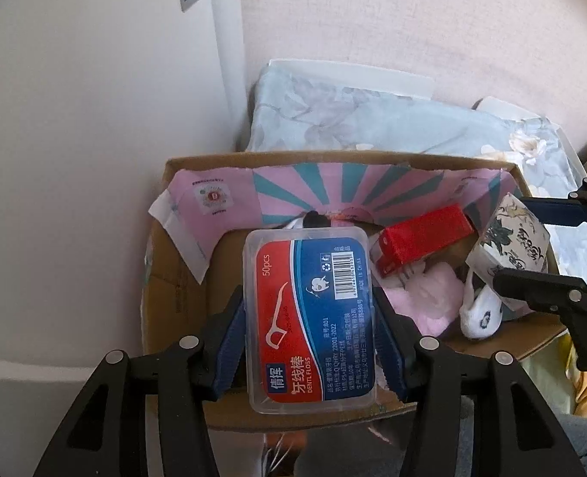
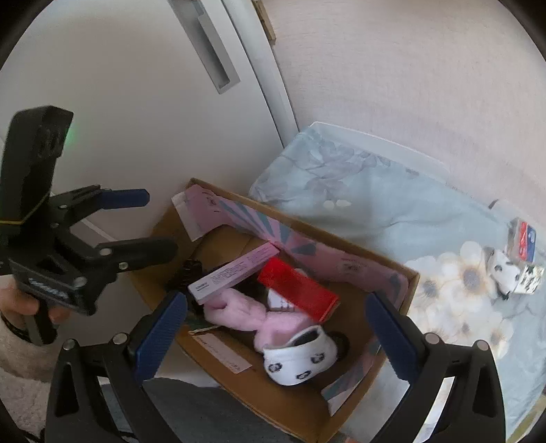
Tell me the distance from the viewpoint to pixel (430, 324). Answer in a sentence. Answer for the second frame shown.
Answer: Relative to the camera, pixel (430, 324) sits at a depth of 7.5 in.
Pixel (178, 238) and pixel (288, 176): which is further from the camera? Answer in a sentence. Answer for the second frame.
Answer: Of pixel (178, 238) and pixel (288, 176), the one with the larger depth is pixel (288, 176).
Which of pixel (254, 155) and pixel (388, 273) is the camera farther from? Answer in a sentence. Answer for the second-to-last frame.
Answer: Out of pixel (254, 155) and pixel (388, 273), the one further from the camera is pixel (388, 273).
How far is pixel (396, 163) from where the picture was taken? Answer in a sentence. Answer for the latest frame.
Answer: From the lens, pixel (396, 163) is about 13.1 in away.
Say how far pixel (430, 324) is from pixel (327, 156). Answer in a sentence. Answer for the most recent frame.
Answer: The estimated distance from pixel (327, 156) to pixel (430, 324) is 13.4 in.
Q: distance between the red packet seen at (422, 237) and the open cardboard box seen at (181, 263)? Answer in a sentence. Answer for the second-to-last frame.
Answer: Measured point to point, the red packet seen at (422, 237) and the open cardboard box seen at (181, 263) are 7.8 in apart.
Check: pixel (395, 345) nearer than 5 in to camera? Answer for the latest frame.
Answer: Yes.
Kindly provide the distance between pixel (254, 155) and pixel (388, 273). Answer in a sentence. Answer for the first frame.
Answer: A straight line from pixel (254, 155) to pixel (388, 273) would be 5.9 in long.
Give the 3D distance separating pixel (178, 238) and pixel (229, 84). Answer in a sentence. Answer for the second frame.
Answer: The direct distance between pixel (178, 238) and pixel (229, 84) works out to 11.4 in.
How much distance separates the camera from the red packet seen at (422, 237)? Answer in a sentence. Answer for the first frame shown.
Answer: From where the picture was taken, the red packet seen at (422, 237) is about 8.1 in away.
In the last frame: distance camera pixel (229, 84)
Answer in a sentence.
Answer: From where the picture was taken, pixel (229, 84) is about 12.5 in away.
